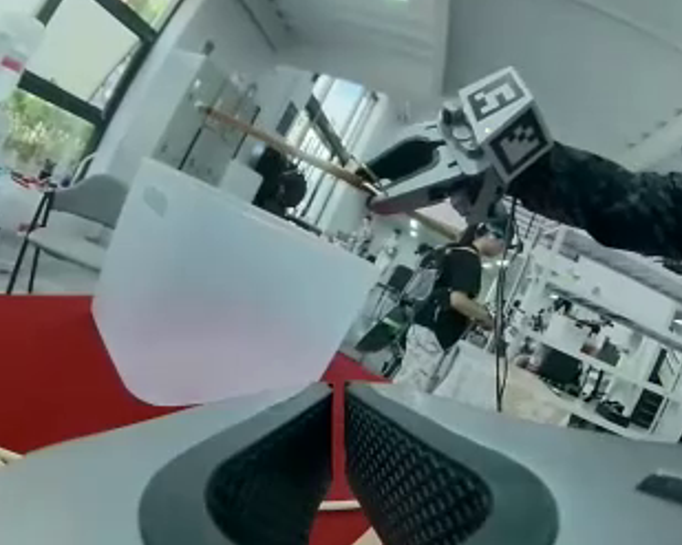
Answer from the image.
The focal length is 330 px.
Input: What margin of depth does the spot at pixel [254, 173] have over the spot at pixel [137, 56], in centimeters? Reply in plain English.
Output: About 114 centimetres.
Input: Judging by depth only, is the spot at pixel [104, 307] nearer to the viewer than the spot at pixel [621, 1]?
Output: yes
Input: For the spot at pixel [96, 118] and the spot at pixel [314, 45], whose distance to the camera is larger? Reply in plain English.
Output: The spot at pixel [314, 45], by depth.
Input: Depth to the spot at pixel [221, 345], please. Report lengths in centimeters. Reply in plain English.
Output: Depth: 37 centimetres.
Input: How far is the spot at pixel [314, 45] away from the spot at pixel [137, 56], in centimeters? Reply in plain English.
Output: ~189 centimetres
